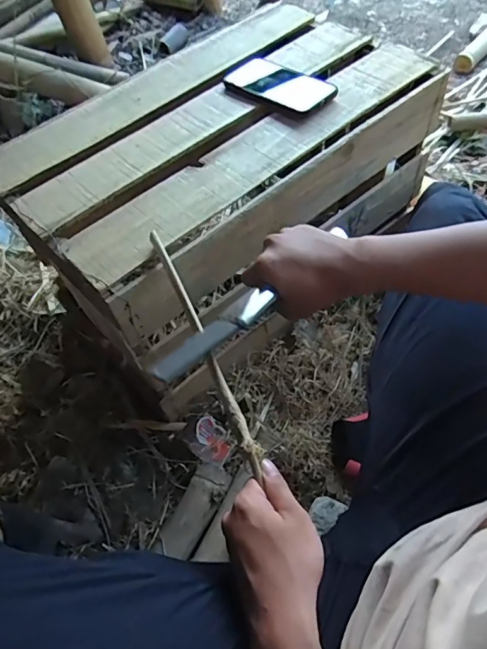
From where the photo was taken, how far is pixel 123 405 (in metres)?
0.80

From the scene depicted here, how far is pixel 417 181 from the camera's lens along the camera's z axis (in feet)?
2.71

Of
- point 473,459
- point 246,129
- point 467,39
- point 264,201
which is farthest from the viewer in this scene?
point 467,39

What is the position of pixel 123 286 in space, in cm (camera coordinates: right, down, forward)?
(-13.2, -4.1, 51.8)

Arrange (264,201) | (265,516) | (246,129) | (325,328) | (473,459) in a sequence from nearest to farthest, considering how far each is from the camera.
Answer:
(265,516), (473,459), (264,201), (246,129), (325,328)

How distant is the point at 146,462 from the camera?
0.76 meters

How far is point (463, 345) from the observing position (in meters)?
0.48

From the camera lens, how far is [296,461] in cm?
69.7

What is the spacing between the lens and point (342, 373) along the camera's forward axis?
779 mm

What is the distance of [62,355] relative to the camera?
878 mm

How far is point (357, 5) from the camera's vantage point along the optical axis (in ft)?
5.63

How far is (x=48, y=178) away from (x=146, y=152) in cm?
13.7

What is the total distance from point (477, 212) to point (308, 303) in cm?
24.3

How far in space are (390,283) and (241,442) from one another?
0.20 meters

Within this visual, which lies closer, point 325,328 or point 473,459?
point 473,459

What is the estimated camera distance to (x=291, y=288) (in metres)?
0.47

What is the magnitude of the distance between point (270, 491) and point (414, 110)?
58.3 cm

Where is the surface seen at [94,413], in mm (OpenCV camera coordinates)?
(-264, 159, 811)

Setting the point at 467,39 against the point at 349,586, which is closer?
the point at 349,586

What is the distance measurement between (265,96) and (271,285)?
354mm

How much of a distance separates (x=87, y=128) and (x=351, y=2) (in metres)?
1.47

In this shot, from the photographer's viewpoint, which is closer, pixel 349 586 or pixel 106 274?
pixel 349 586

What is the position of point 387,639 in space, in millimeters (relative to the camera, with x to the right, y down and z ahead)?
(100, 219, 306)
